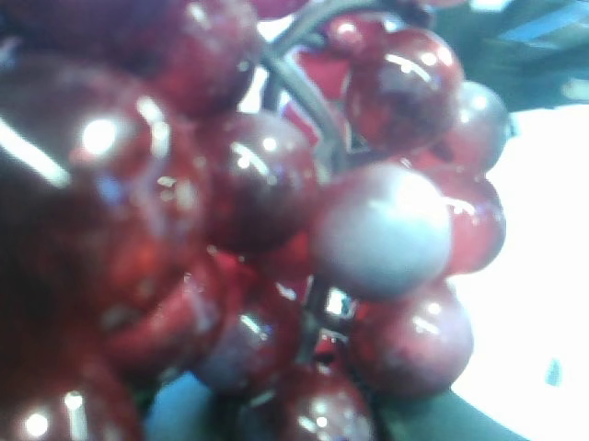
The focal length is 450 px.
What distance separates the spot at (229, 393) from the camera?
The distance from the camera to the spot at (229, 393) is 7.2 cm.
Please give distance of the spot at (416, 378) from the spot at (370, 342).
The real-world distance between the spot at (416, 378) and the spot at (370, 342) is approximately 0.9 cm.
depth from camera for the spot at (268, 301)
The spot at (268, 301) lies at roughly 8.0 cm from the camera.
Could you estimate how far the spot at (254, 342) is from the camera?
Along the camera's viewing axis, the spot at (254, 342) is 7.6 cm out.
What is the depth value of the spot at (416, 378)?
The spot at (416, 378) is at a depth of 7.3 cm.
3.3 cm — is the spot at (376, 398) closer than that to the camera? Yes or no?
No
